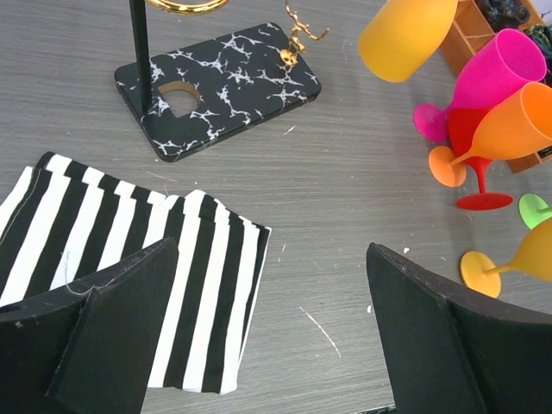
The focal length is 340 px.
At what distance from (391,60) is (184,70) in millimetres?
263

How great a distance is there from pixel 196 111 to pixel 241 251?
0.189 m

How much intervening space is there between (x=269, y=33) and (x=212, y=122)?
0.187 m

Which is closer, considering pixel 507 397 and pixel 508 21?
pixel 507 397

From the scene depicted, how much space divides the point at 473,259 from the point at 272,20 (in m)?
0.491

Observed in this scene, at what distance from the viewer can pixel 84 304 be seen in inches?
3.05

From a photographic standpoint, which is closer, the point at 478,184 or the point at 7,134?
the point at 7,134

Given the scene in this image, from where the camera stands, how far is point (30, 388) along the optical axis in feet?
0.209

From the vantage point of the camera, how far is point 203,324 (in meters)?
0.365

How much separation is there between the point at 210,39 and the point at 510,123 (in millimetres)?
411

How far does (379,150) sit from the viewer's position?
526mm

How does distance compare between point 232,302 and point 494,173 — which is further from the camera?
point 494,173

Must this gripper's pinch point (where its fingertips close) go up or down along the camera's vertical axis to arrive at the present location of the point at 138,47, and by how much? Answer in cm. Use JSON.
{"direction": "up", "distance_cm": 17.0}

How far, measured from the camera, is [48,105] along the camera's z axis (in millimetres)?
401

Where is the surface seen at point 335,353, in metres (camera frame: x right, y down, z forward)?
(0.072, 0.175, 0.408)

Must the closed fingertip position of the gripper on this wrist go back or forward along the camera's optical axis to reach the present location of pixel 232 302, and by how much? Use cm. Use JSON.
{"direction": "forward", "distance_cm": 23.0}

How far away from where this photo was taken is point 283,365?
1.267ft

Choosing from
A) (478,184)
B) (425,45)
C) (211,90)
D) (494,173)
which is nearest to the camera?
(425,45)

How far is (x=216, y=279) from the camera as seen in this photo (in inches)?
15.21

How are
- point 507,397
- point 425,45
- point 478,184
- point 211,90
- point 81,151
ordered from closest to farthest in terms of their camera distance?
point 507,397
point 425,45
point 81,151
point 211,90
point 478,184

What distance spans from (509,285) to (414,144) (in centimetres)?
26.3

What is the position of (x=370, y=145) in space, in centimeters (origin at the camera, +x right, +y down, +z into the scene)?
(14.6, -9.8, 52.4)

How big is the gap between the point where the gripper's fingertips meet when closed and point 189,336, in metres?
0.256

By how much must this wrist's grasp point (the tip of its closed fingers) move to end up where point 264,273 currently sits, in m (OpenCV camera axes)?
(-0.012, 0.063, 0.263)

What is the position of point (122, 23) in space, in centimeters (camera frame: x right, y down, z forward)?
(-21.4, -25.7, 46.4)

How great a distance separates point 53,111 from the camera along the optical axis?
0.400 meters

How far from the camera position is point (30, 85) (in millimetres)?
402
